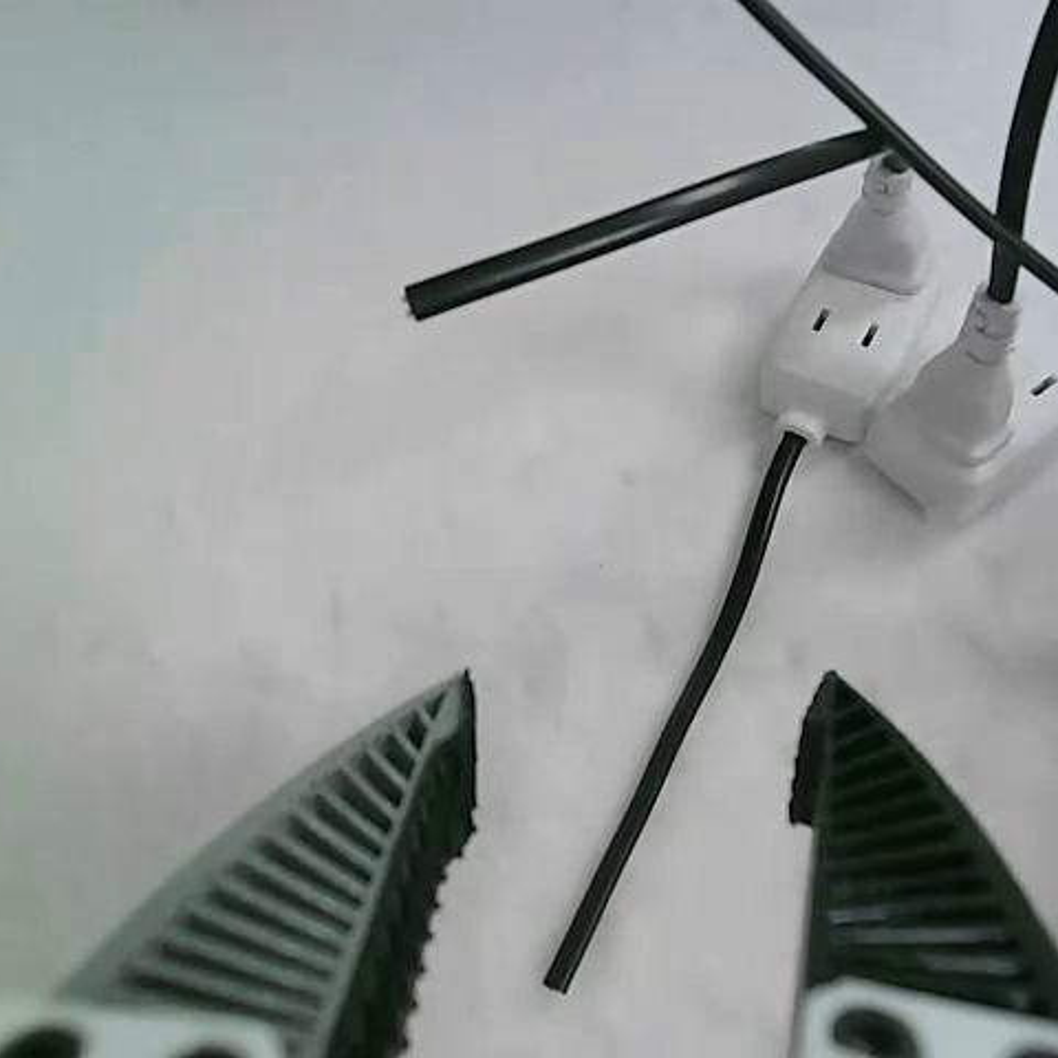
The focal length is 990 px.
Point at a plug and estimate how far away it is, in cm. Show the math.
Pixel: (845, 340)
Edges: (808, 275), (915, 337)
Size in the image = sqrt((915 - 808)^2 + (337 - 275)^2) = 124 px
Real size: about 3.1 cm
Distance from the camera = focal length * real size / size in the image = 990 * 3.1 / 124 = 24.8 cm
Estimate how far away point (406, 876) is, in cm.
9.5
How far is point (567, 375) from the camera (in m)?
0.274
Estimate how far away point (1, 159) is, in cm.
35.9
